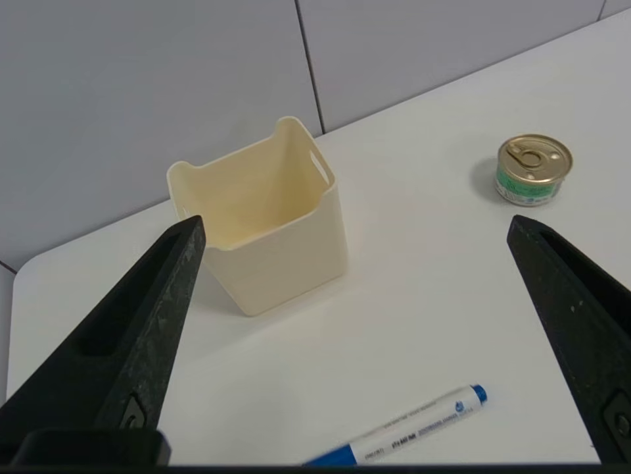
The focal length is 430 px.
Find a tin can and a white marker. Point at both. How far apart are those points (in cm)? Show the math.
Tin can: at (533, 157), depth ≈ 40.6 cm
White marker: at (448, 409), depth ≈ 31.0 cm
Gap across the image ≈ 23.2 cm
Depth gap = 40.6 − 31.0 = 9.6 cm
Total distance = √(gap across the image² + depth gap²) = √(23.2² + 9.6²) = 25.1 cm
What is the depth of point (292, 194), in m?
0.42
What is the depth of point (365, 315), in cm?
38.0
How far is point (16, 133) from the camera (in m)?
0.38
